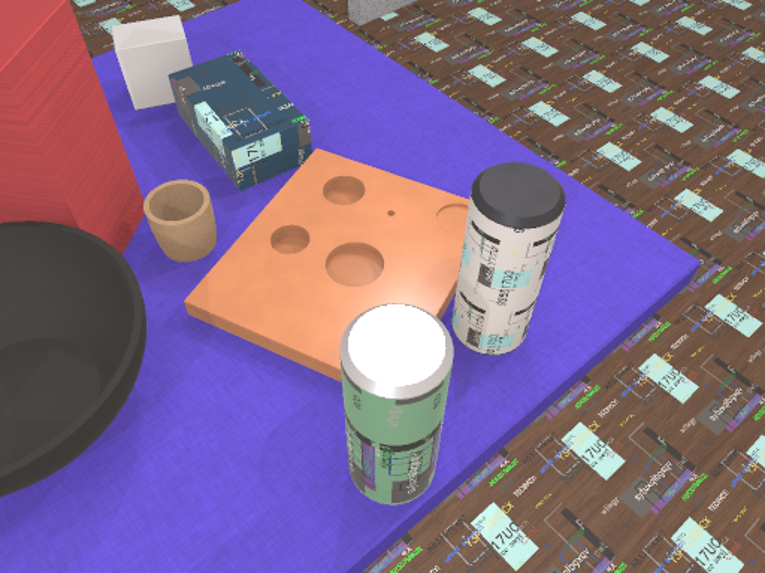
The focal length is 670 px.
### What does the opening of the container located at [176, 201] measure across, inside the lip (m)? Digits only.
0.040

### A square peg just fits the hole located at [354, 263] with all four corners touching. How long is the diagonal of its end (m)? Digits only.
0.044

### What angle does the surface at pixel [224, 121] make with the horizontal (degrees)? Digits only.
0

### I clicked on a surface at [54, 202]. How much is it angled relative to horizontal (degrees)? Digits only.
90

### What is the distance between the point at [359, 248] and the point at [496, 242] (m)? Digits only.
0.161

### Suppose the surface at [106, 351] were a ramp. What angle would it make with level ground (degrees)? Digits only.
43

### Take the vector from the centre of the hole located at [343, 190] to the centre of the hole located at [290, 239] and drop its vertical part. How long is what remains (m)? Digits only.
0.067

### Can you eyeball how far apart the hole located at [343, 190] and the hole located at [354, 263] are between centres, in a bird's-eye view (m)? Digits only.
0.080

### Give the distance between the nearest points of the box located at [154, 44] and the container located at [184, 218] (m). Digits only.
0.163

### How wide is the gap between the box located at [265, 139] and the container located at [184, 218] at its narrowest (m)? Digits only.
0.042

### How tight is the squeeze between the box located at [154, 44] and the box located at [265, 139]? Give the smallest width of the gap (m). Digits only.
0.014

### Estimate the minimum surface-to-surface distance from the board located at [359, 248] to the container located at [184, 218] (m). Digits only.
0.020

